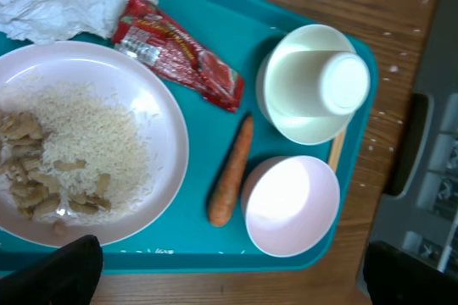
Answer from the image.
Q: Which half, top or bottom, does the red wrapper occupy after the frame is given a three-quarter turn anticlockwise?
A: top
Q: Without any mirroring error, which side of the gripper does the red wrapper show up on in the camera image, right or left?
A: left
Q: If you rotated this photo by 180 degrees, would the carrot be the lower of the two, compared with the red wrapper?
A: no
